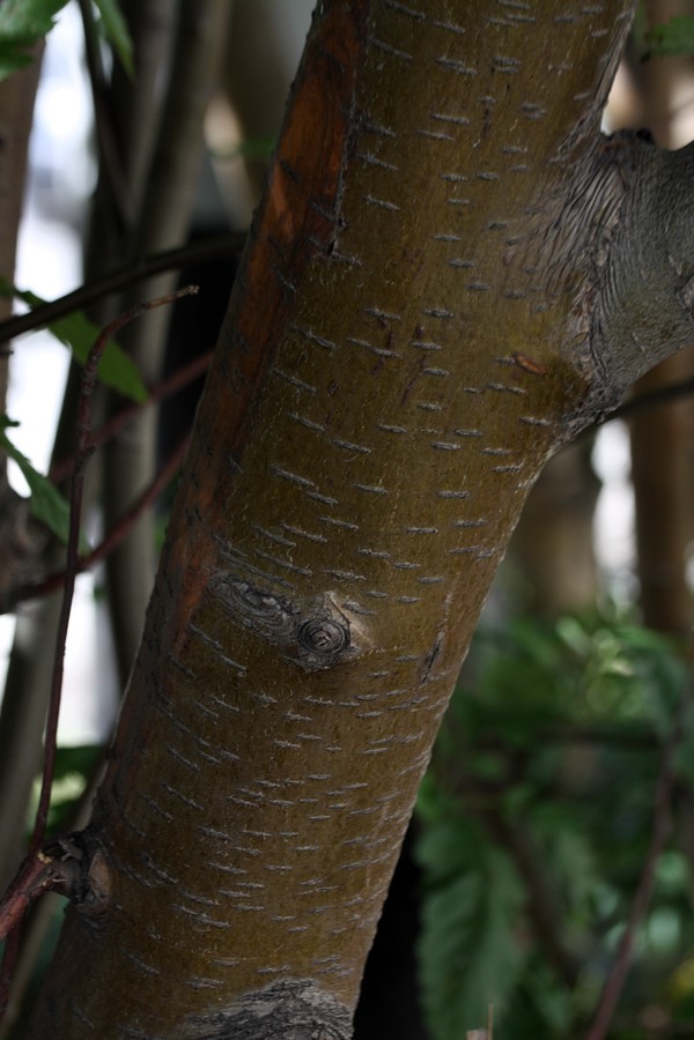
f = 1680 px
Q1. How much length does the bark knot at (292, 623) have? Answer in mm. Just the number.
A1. 49

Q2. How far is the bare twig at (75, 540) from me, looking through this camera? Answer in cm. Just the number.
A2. 53.1

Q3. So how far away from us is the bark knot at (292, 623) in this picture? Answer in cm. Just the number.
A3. 51.2

